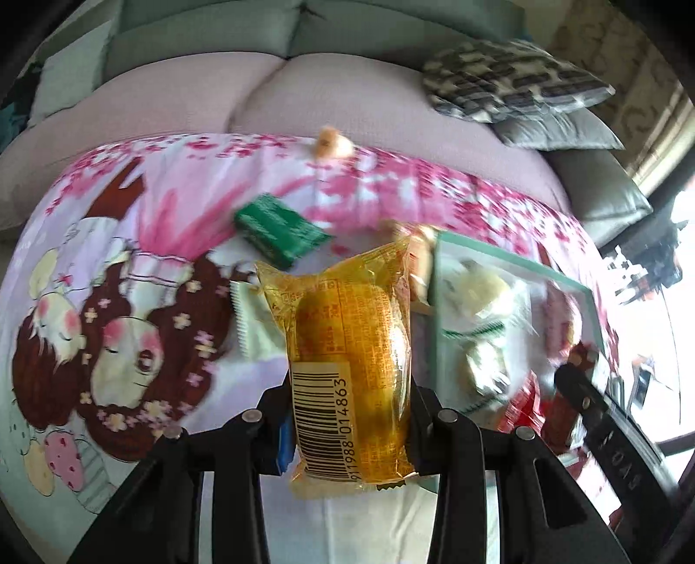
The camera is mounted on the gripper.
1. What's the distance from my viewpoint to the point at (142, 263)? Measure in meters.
0.193m.
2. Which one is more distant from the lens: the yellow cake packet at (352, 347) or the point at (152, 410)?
The point at (152, 410).
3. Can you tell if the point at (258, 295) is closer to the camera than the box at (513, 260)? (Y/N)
Y.
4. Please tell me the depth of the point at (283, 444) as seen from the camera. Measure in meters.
0.071m.
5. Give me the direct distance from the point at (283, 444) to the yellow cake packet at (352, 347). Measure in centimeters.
3.7cm.
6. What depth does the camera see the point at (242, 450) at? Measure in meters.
0.060m.
